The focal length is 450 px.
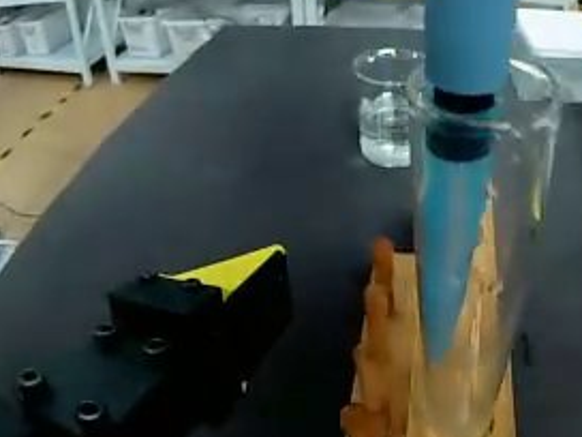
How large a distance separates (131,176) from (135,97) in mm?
2005

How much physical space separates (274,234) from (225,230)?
0.039 metres

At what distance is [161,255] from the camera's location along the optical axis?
33.2 centimetres

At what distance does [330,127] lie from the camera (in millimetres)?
428

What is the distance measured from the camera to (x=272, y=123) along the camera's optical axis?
0.444 meters

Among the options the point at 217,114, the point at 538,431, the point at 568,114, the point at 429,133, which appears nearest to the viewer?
the point at 429,133

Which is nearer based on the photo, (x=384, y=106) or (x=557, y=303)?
(x=557, y=303)

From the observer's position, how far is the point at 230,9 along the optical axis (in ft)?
6.791

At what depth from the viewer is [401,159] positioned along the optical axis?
0.362m

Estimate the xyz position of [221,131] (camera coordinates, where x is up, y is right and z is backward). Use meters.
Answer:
(0.081, -0.071, -0.445)

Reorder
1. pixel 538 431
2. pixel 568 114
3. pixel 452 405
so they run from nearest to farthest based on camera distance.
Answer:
pixel 452 405 < pixel 538 431 < pixel 568 114

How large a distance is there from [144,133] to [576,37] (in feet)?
1.563

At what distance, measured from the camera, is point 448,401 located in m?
0.108

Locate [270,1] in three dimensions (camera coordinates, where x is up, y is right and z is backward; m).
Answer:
(1.021, -0.144, -2.022)

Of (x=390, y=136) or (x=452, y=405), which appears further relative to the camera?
(x=390, y=136)

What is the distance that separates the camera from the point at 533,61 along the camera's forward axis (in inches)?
14.98

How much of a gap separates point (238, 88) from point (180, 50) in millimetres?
1786

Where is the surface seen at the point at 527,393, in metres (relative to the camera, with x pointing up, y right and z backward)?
(-0.103, 0.115, -0.210)

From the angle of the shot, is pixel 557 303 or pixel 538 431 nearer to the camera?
pixel 538 431

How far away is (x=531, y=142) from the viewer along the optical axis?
6.0 centimetres

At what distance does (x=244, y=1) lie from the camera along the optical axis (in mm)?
2074

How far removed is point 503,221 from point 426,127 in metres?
0.020
